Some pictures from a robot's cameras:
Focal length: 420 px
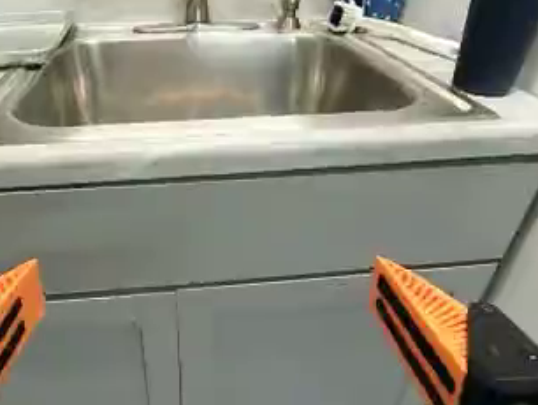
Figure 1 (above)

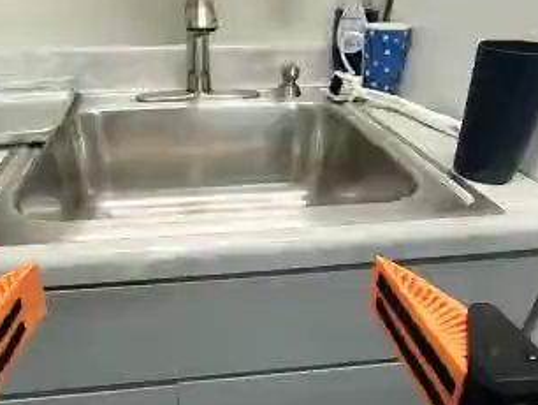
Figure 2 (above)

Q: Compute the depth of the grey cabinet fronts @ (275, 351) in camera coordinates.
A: Around 21.0 in.
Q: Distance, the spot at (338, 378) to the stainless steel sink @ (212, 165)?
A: I get 18.6 in.
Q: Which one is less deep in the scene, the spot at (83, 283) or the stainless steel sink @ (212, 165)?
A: The closer one is the spot at (83, 283).
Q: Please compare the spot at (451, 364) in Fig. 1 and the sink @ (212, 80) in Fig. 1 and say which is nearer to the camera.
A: The spot at (451, 364) in Fig. 1 is closer to the camera.
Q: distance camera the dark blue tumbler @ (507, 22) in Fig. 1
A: Its depth is about 20.8 in.
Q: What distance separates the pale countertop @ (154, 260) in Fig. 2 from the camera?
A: Close to 16.7 in.
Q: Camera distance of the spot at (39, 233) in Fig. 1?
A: About 17.2 in from the camera.
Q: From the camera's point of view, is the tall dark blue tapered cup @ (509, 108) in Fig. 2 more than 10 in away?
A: Yep.
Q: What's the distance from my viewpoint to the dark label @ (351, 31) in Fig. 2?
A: It's roughly 35.4 in from the lens.
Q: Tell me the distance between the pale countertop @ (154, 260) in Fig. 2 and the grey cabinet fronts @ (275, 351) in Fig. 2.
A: I get 8.1 in.
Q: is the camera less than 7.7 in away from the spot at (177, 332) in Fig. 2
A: Nope.
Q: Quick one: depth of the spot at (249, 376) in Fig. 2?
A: Roughly 21.6 in from the viewpoint.
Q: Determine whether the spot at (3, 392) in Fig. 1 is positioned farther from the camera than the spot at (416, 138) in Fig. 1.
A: Yep.
